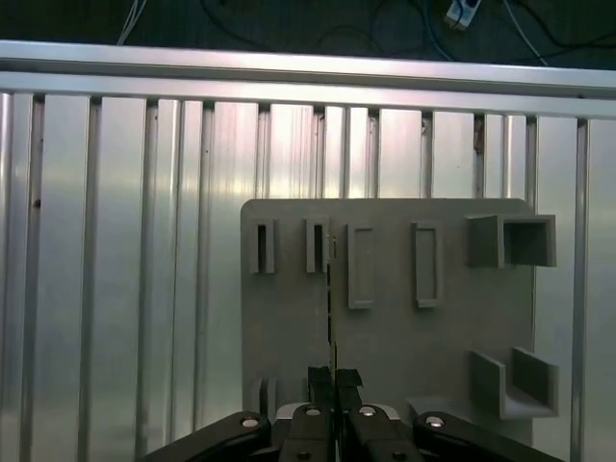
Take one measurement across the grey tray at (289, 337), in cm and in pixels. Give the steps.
Actual size ~ 20.6 cm
Edges: (243, 320), (531, 320)
Size in pixels = 531 - 243 = 288 px
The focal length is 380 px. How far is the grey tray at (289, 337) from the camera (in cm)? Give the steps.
Distance = focal length * actual size / size in pixels = 380 * 20.6 / 288 = 27.2 cm
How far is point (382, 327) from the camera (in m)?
0.267
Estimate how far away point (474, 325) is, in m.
0.269
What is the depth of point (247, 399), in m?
0.262
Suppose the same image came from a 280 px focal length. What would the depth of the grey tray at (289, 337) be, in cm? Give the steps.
Distance = focal length * actual size / size in pixels = 280 * 20.6 / 288 = 20.0 cm
